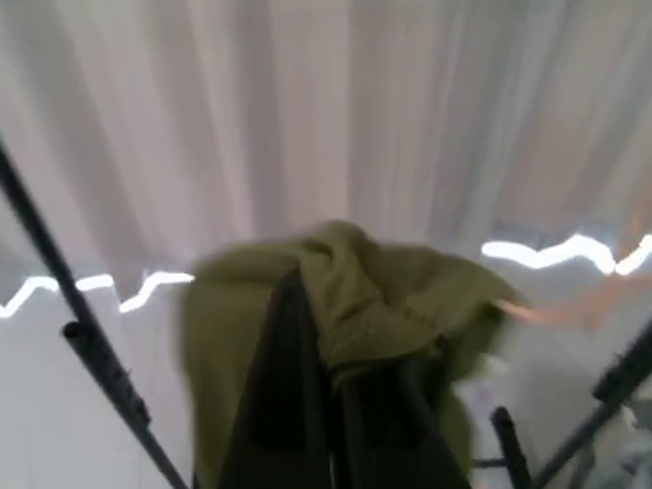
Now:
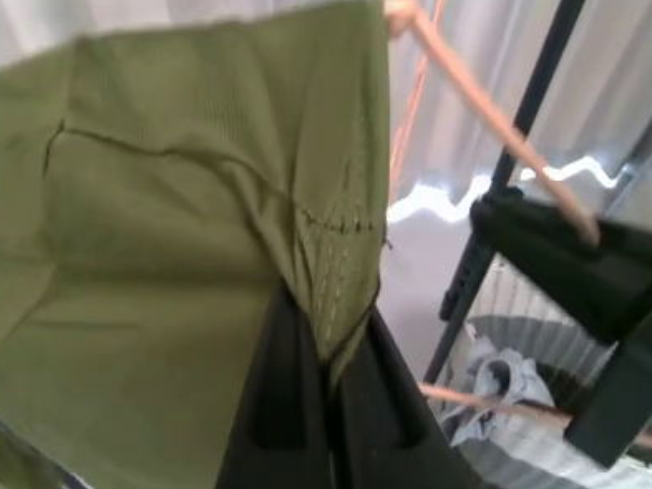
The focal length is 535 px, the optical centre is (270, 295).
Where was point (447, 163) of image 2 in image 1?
[618, 215]
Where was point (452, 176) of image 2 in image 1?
[621, 230]
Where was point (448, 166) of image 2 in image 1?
[619, 219]
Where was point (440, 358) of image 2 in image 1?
[580, 439]
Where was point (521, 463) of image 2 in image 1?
out of view
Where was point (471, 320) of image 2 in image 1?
[633, 405]
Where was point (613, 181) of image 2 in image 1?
out of view
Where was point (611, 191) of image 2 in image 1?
out of view
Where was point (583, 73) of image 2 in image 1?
out of view
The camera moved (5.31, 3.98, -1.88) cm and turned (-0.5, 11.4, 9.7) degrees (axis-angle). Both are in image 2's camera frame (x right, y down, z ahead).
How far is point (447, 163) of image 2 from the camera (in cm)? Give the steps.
In image 1: (618, 215)
Lens distortion: small
Corrected for the turn = (618, 215) rotated by (0.5, -11.4, -9.7) degrees = (467, 174)
Shift in x = 467 - 447 = 20 px
Pixels from centre = 467 - 270 = 197 px
Depth = (focal length × move right - pixels from centre × move ahead) / shift = (535 × 5.31 - 197 × (-1.88)) / 20 = (2840.85 - (-370.36)) / 20 = 3211.21 / 20 = 160.6 cm
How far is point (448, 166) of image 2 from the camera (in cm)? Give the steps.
In image 1: (619, 219)
Lens distortion: small
Corrected for the turn = (619, 219) rotated by (0.5, -11.4, -9.7) degrees = (468, 178)
Shift in x = 468 - 448 = 20 px
Pixels from centre = 468 - 270 = 198 px
Depth = (focal length × move right - pixels from centre × move ahead) / shift = (535 × 5.31 - 198 × (-1.88)) / 20 = (2840.85 - (-372.24)) / 20 = 3213.09 / 20 = 160.7 cm
